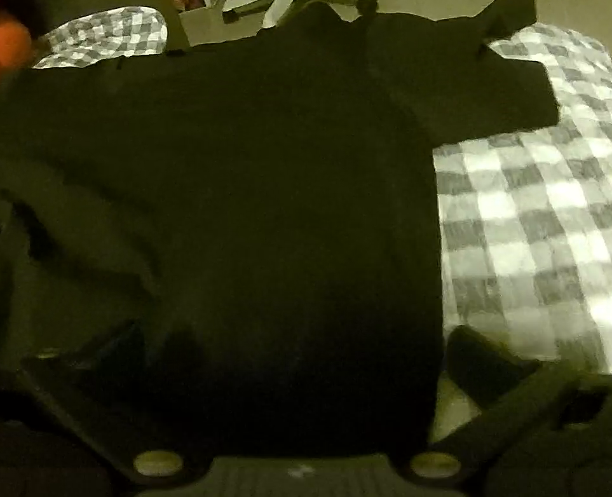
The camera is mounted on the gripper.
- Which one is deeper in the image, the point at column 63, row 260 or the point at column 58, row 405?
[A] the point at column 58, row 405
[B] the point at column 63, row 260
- [B]
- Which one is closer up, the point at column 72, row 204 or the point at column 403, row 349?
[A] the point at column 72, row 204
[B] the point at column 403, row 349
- [B]
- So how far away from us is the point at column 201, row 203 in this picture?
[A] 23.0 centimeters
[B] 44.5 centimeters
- [A]
